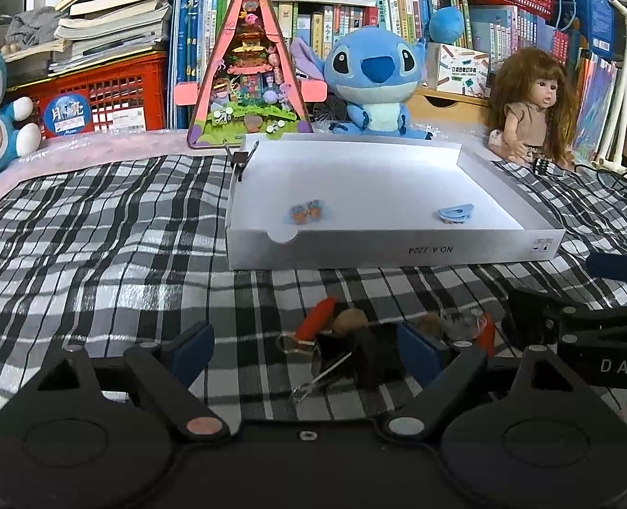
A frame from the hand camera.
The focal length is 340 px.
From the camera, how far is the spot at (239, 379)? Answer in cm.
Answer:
Approx. 16.8 cm.
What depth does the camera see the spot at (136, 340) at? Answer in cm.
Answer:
Approx. 17.5 cm.
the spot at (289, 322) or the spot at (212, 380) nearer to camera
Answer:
The spot at (212, 380).
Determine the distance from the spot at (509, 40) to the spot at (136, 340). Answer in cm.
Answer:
Approx. 78.3 cm.
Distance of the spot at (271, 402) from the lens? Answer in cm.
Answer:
Approx. 15.8 cm.
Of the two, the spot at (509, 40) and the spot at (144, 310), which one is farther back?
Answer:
The spot at (509, 40).
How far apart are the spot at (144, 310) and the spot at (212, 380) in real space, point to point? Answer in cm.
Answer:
Approx. 6.7 cm.
